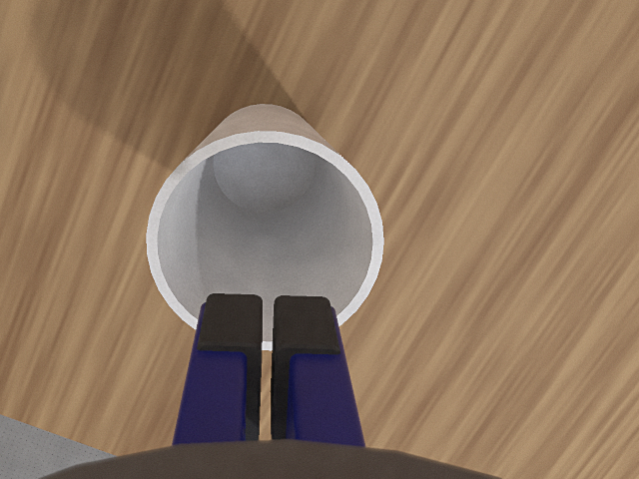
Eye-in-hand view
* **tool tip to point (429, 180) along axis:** 0.14 metres
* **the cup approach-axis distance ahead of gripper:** 0.13 metres
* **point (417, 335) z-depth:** 0.30 metres
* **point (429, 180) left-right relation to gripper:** right
